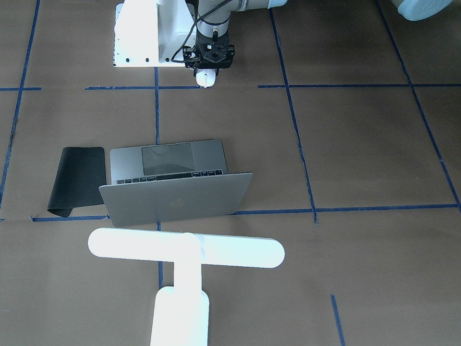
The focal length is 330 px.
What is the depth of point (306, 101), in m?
1.009
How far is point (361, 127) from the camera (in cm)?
97.0
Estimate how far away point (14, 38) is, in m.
1.057
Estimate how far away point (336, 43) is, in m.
1.108
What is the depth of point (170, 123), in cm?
94.9
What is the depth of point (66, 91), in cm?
97.3
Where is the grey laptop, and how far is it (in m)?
(170, 183), 0.652 m
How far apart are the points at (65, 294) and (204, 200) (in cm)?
38.2
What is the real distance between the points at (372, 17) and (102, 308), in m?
1.282
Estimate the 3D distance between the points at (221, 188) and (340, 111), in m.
0.543
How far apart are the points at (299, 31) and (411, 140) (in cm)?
49.6
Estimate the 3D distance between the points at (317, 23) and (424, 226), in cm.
72.5
